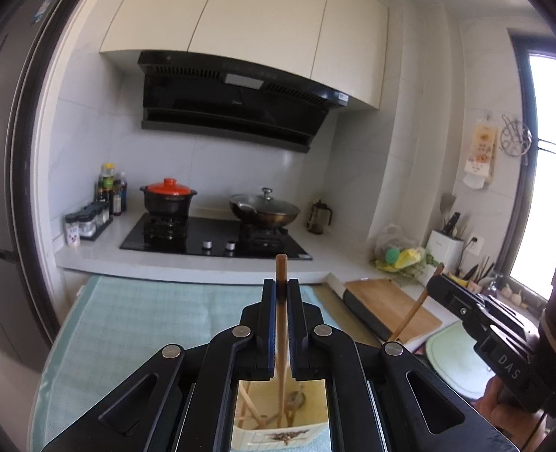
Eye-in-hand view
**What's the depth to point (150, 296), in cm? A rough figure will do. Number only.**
56

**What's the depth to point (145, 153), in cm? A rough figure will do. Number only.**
98

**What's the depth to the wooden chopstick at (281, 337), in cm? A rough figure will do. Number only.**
11

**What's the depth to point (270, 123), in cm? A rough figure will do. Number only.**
102

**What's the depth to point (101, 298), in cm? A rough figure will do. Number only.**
48

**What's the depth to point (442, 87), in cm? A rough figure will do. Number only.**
71

